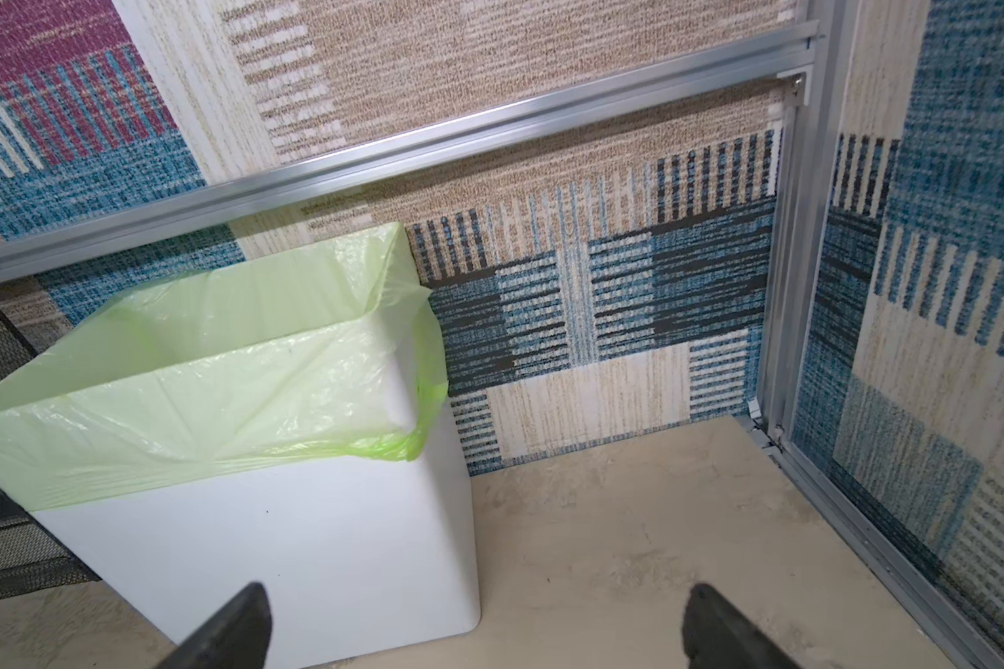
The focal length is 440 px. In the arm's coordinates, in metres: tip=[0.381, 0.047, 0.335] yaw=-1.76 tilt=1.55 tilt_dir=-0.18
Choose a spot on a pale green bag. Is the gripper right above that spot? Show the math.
Pale green bag: at (225, 370)
Where the gripper would land: below the picture
Gap right in the picture ~ -0.148 m
Gap up in the picture ~ 0.166 m
Picture right, in the arm's axes = (cos(yaw), sin(yaw)) = (cos(-1.76), sin(-1.76)) = (-0.188, -0.982)
Picture up, in the arm's axes = (-sin(yaw), cos(yaw)) = (0.982, -0.188)
Move = gap right * picture right + gap up * picture up = -0.148 * (-0.188, -0.982) + 0.166 * (0.982, -0.188) = (0.191, 0.114) m
Goal = tip + move = (0.381, 0.047) + (0.191, 0.114) = (0.572, 0.161) m
Length of the move = sqrt(0.191**2 + 0.114**2) = 0.222 m
Lined up (within 0.02 m)? 0.222 >= 0.02, so no
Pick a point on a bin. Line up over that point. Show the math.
Bin: at (225, 441)
Where the gripper would land: below the picture
Gap right in the picture ~ -0.173 m
Gap up in the picture ~ 0.168 m
Picture right, in the arm's axes = (cos(yaw), sin(yaw)) = (cos(-1.76), sin(-1.76)) = (-0.188, -0.982)
Picture up, in the arm's axes = (-sin(yaw), cos(yaw)) = (0.982, -0.188)
Move = gap right * picture right + gap up * picture up = -0.173 * (-0.188, -0.982) + 0.168 * (0.982, -0.188) = (0.198, 0.138) m
Goal = tip + move = (0.381, 0.047) + (0.198, 0.138) = (0.579, 0.185) m
Length of the move = sqrt(0.198**2 + 0.138**2) = 0.241 m
Already lined up (within 0.02 m)? 0.241 >= 0.02, so no
